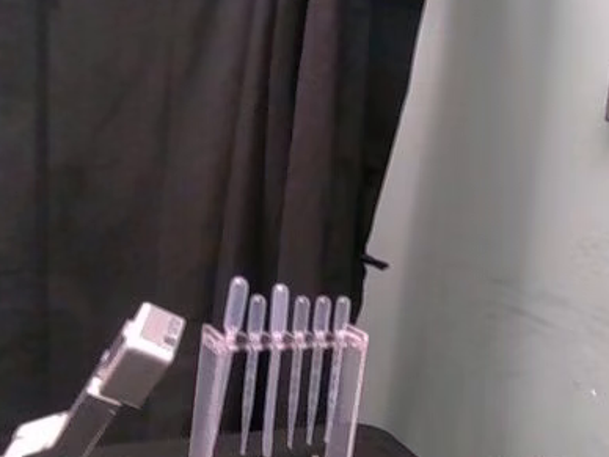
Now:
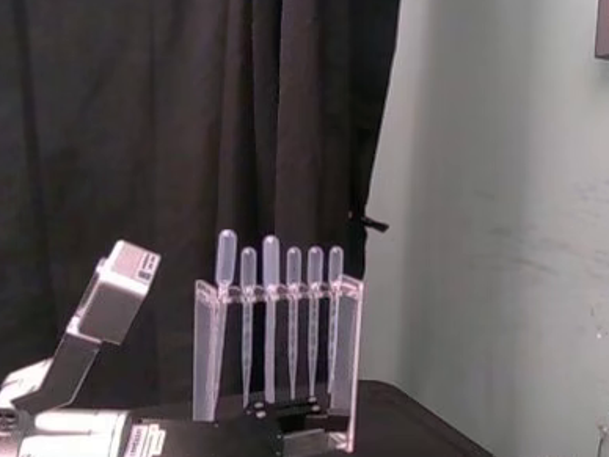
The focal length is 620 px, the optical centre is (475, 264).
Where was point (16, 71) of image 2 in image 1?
[33, 93]
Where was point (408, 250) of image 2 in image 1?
[406, 288]
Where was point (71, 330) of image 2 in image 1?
[91, 391]
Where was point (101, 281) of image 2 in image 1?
[127, 347]
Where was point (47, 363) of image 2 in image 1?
[61, 419]
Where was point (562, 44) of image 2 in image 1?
[573, 104]
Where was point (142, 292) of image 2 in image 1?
[166, 358]
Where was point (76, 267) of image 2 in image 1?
[73, 289]
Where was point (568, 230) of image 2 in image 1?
[569, 285]
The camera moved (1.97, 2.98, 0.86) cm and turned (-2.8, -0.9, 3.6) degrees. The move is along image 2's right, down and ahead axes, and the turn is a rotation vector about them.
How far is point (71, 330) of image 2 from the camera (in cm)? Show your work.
Same point in image 1: (91, 391)
Lens distortion: small
Corrected for the turn = (91, 391) rotated by (2.8, 0.9, -3.6) degrees = (116, 382)
Disparity in y = 382 - 330 = 52 px
Pixels from centre = 382 - 264 = 118 px
Depth = (focal length * move down - pixels from centre * move ahead) / disparity = (620 * 2.98 - 118 * 0.86) / 52 = (1847.6 - 101.48) / 52 = 1746.12 / 52 = 33.6 cm
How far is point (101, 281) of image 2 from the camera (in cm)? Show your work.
Same point in image 1: (127, 347)
Lens distortion: small
Corrected for the turn = (127, 347) rotated by (2.8, 0.9, -3.6) degrees = (147, 337)
Disparity in y = 337 - 281 = 56 px
Pixels from centre = 337 - 264 = 73 px
Depth = (focal length * move down - pixels from centre * move ahead) / disparity = (620 * 2.98 - 73 * 0.86) / 56 = (1847.6 - 62.78) / 56 = 1784.82 / 56 = 31.9 cm
